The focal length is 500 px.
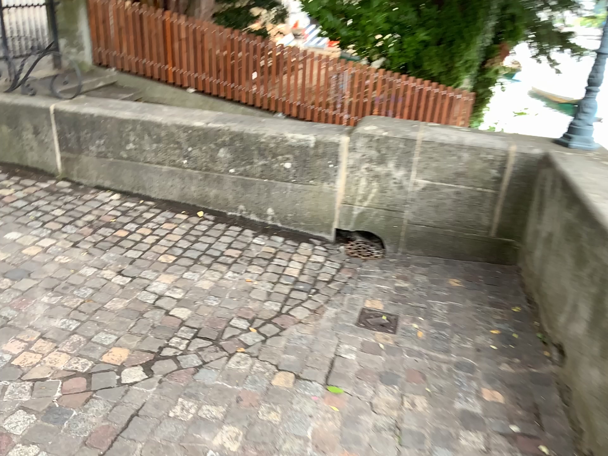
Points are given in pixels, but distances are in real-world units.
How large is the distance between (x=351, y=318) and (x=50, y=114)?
2.68 metres

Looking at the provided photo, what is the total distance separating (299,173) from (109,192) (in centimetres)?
144

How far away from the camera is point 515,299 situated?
9.49 ft

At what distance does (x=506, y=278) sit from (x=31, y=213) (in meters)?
3.05

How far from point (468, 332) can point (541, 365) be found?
362 millimetres

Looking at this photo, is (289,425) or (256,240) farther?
(256,240)

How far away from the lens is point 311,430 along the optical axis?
1842mm

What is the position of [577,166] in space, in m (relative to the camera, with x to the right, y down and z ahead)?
(1.47, -0.33, 2.66)

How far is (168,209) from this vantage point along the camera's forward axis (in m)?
3.60

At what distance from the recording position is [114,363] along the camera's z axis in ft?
6.82

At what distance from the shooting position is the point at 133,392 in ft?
6.36

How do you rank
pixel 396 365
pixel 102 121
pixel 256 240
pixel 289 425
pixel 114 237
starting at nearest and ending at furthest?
pixel 289 425 < pixel 396 365 < pixel 114 237 < pixel 256 240 < pixel 102 121

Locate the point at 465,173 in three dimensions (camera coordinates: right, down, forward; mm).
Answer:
(1050, -346, 3174)

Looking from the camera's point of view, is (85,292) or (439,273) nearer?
(85,292)

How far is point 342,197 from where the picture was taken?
3422mm

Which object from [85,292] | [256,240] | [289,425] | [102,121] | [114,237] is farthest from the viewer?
[102,121]

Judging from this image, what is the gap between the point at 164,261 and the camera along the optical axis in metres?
2.92

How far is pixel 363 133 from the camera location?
3266 millimetres

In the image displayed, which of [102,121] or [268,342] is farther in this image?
[102,121]

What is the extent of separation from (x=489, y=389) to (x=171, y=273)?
172cm

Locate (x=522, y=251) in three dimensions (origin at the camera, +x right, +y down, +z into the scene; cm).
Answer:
(139, 15, 313)

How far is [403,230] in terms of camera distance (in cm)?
342

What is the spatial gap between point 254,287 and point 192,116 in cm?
152
